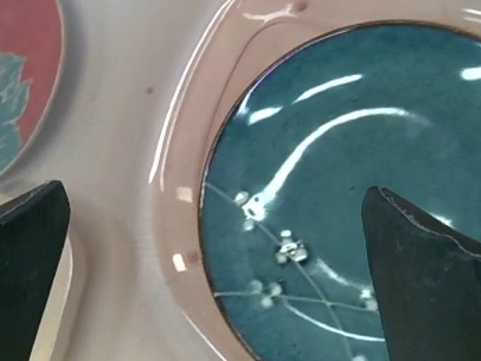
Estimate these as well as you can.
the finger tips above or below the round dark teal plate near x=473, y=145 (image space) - Below.
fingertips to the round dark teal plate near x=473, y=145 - 18.8 centimeters.
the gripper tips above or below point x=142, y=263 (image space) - Above.
